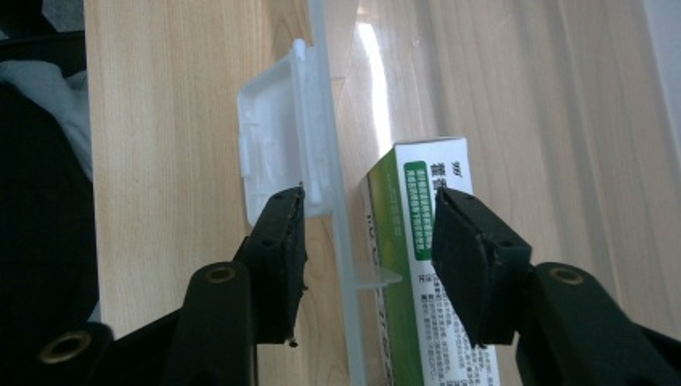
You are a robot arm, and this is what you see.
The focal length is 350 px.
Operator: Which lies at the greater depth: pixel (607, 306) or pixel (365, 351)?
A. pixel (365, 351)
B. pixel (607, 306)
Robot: A.
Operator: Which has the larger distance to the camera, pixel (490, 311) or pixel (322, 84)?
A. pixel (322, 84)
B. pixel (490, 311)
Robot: A.
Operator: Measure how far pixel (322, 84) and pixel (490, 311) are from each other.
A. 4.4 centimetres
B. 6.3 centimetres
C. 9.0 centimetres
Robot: C.
